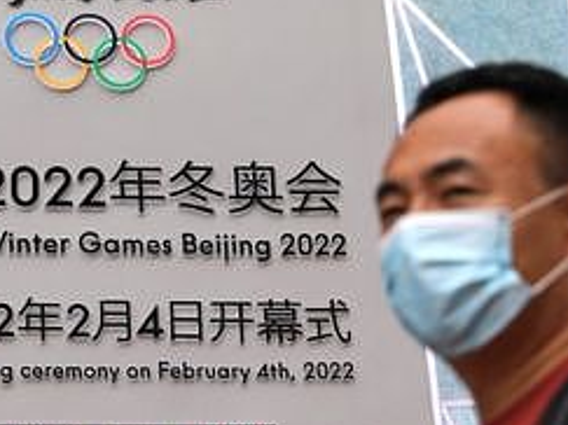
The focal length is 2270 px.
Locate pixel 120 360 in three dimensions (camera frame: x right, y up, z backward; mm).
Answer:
(-542, -493, -7513)

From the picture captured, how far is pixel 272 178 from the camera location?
7.75 metres

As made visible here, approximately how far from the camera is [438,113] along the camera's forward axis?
254 cm

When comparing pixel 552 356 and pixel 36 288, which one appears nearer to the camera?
pixel 552 356

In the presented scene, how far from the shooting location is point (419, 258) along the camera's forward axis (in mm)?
2484

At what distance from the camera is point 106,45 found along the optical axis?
25.7 feet

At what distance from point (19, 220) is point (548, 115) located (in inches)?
205

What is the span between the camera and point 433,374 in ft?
25.1

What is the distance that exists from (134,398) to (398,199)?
5.00 metres

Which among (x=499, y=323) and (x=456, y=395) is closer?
(x=499, y=323)

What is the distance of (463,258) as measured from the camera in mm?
2442

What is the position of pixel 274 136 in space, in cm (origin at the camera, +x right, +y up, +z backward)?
(-3, 26, -777)

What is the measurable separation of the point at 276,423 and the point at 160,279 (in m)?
0.63

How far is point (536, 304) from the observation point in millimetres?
2503

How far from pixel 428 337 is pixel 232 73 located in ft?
17.4

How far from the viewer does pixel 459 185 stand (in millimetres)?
2507

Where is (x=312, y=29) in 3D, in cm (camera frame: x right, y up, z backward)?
(10, 63, -786)

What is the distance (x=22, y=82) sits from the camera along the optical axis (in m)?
7.72

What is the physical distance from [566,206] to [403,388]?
16.8 ft

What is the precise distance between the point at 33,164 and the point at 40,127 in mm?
134

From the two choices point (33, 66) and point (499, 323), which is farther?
point (33, 66)
